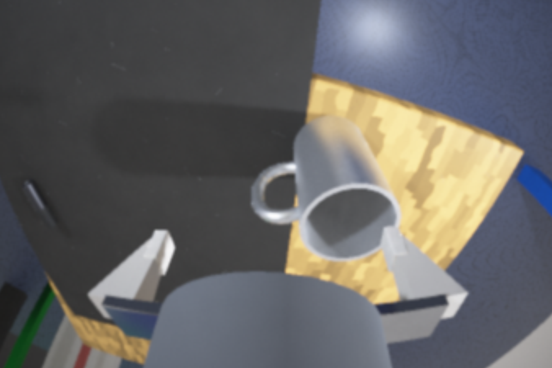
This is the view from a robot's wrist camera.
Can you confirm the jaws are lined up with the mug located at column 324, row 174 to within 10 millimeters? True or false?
False
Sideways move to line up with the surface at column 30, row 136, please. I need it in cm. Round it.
Left by 31 centimeters
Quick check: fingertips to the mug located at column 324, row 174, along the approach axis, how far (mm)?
63 millimeters
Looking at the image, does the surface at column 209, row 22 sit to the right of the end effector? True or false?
False
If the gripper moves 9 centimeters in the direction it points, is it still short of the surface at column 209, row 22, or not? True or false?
True
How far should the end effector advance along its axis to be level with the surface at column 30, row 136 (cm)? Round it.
15 centimeters
